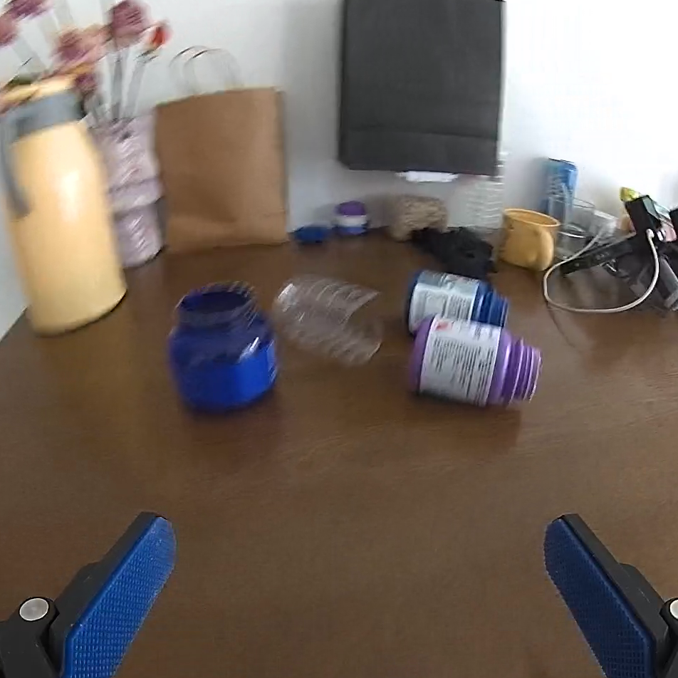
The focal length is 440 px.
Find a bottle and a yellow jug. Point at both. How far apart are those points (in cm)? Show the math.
Bottle: at (466, 362), depth ≈ 31.7 cm
Yellow jug: at (58, 210), depth ≈ 37.4 cm
Offset in the image plane ≈ 45.1 cm
Depth offset = 37.4 − 31.7 = 5.7 cm
Distance = √(offset in the image plane² + depth offset²) = √(45.1² + 5.7²) = 45.5 cm
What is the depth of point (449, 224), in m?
0.758
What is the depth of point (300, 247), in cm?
66.3
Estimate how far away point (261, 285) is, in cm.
53.7
